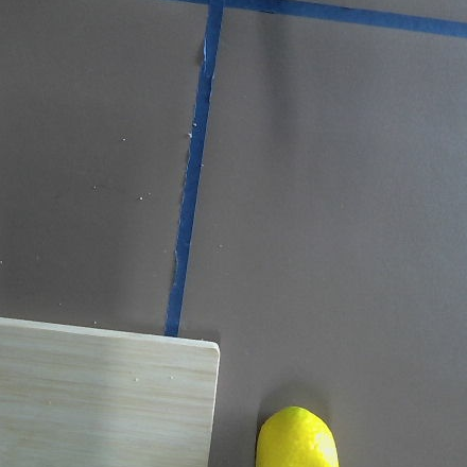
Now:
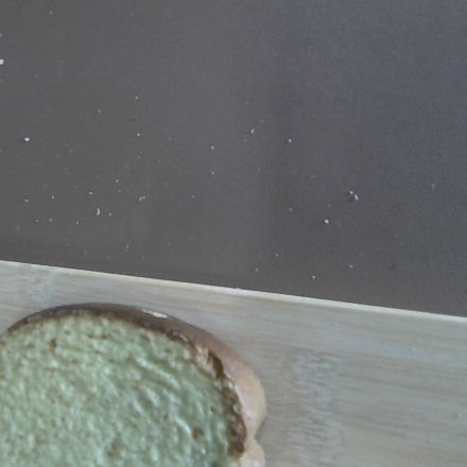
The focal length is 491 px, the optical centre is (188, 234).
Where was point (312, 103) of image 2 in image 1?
out of view
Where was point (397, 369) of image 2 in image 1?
[10, 350]
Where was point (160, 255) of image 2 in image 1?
out of view
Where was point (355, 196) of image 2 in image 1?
[0, 262]
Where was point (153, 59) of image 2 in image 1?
out of view
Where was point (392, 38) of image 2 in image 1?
[19, 177]
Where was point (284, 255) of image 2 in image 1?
out of view
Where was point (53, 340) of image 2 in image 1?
out of view
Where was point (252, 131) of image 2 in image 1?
out of view
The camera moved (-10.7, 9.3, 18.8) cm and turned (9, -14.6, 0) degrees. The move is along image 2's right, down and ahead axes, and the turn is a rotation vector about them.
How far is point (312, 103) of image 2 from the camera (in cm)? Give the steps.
Same point in image 1: out of view, so can't triangulate
Estimated depth ≈ 19.6 cm
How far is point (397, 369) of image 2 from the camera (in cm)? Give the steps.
Same point in image 1: (10, 350)
Lens distortion: small
With the camera's turn undone = (10, 350) rotated by (-9, 14.6, 0) degrees = (137, 426)
Disparity in x = 137 - 397 = -260 px
Pixels from centre = 137 - 188 = -51 px
Depth = (focal length × move right - pixels from centre × move ahead) / disparity = (491 × (-10.7) - (-51) × 18.8) / (-260) = (-5253.7 - (-958.8)) / (-260) = -4294.9 / (-260) = 16.5 cm
